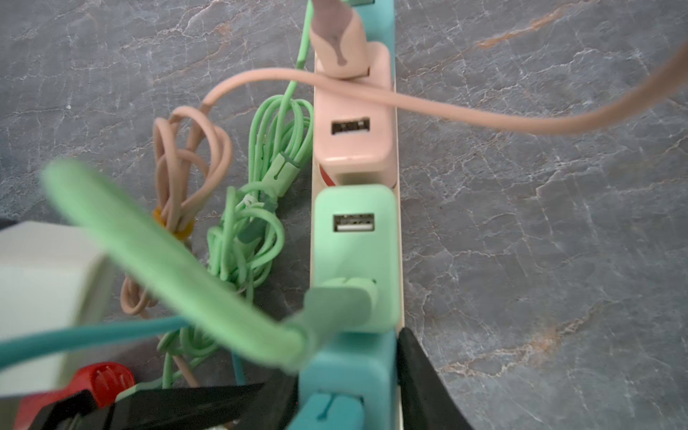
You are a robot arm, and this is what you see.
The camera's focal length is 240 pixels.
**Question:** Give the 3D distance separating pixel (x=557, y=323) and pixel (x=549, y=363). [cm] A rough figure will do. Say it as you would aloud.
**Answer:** two centimetres

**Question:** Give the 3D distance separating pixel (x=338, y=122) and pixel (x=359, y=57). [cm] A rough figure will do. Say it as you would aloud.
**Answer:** two centimetres

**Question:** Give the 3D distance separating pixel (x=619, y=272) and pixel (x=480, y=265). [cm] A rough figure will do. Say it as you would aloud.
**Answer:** seven centimetres

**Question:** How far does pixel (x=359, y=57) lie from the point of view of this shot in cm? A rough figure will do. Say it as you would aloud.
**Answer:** eight centimetres

